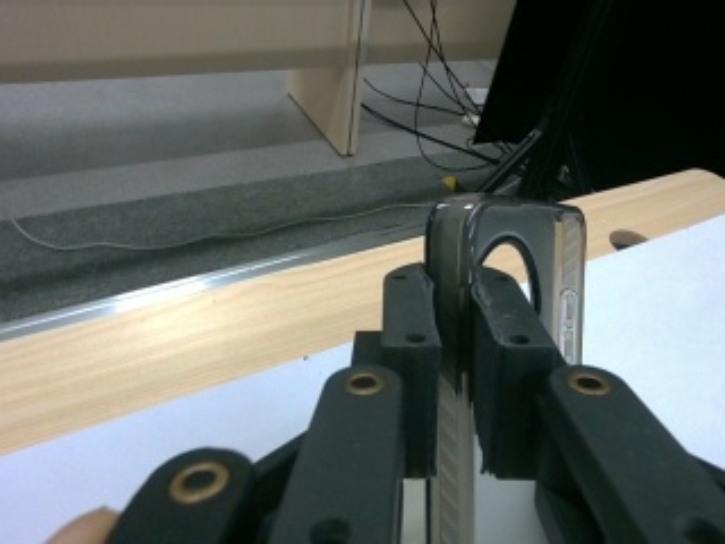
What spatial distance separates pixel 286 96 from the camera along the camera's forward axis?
2.113m

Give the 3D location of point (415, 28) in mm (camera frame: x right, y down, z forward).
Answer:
(170, -767, 1535)

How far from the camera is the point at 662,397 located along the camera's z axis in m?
0.309

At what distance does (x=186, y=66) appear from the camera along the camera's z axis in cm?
140.7

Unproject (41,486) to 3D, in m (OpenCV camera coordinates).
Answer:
(-0.150, 0.101, 0.244)

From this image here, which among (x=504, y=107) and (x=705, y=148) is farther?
(x=504, y=107)

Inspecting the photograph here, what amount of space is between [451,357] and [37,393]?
0.293 metres

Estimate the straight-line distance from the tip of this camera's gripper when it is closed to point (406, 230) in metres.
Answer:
1.408

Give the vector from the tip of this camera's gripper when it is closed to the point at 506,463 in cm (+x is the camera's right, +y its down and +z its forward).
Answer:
(0.5, 2.5, -3.2)

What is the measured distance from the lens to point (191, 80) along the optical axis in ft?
6.988

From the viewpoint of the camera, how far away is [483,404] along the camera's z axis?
0.281 ft

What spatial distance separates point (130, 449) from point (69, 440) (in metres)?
0.031

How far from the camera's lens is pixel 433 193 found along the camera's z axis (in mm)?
1666

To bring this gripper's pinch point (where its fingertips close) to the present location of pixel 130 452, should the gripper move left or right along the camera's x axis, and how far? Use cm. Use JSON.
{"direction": "left", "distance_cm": 13.6}

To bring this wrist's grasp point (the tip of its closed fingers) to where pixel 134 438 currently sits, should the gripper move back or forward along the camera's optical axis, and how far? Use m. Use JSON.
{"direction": "forward", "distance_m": 0.152}

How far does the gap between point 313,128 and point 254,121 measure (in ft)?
0.733

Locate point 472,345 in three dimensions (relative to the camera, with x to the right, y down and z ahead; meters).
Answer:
(0.022, 0.015, 0.097)

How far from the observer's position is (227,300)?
0.369m

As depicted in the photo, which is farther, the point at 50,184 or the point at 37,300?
the point at 50,184

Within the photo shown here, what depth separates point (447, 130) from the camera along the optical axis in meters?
1.996

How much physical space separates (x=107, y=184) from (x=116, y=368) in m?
1.407

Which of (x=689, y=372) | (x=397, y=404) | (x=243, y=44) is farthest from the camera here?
(x=243, y=44)

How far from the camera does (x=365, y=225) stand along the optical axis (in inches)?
59.29

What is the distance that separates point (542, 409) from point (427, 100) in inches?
87.60

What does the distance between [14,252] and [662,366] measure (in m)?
1.470

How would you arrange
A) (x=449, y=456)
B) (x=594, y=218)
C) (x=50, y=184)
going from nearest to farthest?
(x=449, y=456) → (x=594, y=218) → (x=50, y=184)

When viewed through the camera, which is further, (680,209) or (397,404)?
(680,209)
